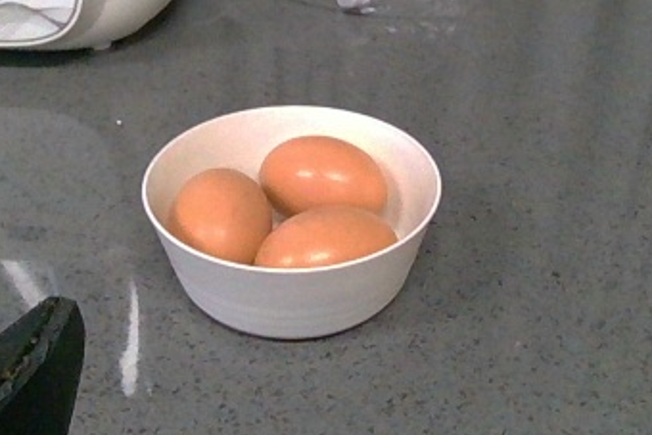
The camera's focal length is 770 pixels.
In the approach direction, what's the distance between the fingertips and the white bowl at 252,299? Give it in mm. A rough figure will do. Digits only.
130
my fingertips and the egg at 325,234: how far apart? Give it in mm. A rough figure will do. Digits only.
176
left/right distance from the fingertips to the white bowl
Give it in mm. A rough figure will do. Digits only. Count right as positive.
-31
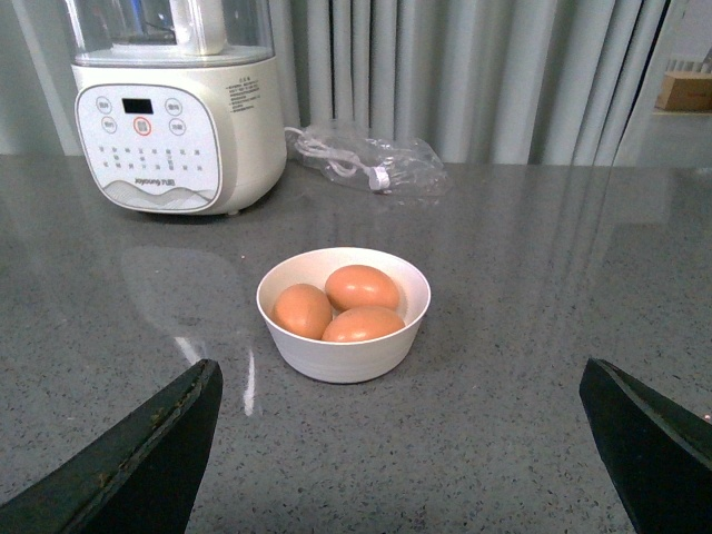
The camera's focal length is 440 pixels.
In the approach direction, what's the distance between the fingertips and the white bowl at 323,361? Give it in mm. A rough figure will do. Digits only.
129
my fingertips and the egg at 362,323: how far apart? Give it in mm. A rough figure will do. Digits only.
174
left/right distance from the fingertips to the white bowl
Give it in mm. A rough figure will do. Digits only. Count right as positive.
-29
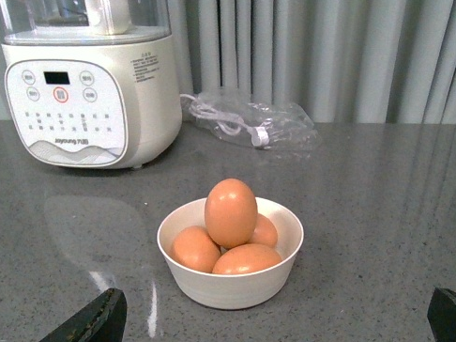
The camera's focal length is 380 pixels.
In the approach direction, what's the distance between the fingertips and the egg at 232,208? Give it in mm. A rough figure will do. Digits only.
172
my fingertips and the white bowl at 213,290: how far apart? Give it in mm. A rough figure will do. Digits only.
173
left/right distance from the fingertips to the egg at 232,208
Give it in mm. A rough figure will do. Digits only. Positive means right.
-14
